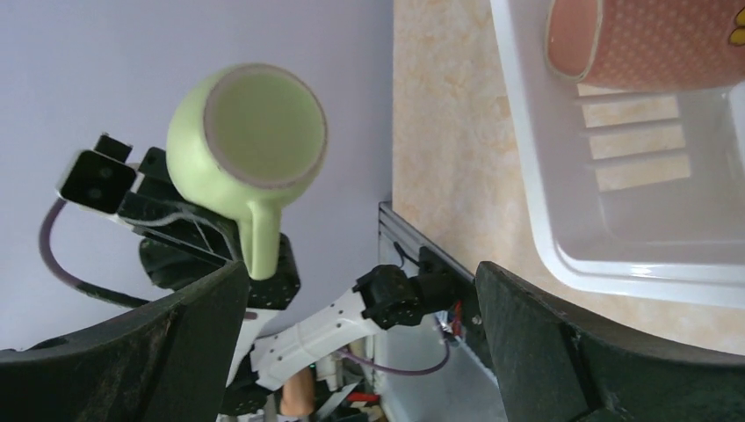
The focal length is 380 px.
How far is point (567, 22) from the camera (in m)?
0.198
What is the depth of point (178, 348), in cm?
9.1
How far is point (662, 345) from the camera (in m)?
0.069
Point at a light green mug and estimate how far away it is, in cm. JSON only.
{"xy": [247, 129], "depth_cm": 16.4}
